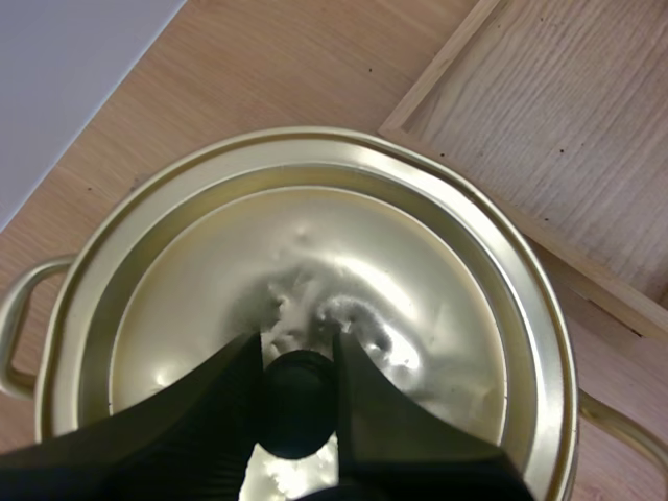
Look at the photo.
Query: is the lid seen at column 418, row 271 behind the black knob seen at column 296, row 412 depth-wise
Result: Yep.
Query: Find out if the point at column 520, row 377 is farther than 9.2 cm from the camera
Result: Yep.
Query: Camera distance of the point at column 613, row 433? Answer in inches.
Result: Approx. 7.5 in.
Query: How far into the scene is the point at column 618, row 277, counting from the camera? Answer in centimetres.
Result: Approx. 17.7 cm.
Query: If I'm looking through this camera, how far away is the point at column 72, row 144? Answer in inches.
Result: Approx. 9.2 in.
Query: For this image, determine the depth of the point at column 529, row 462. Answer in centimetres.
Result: Approx. 12.5 cm.
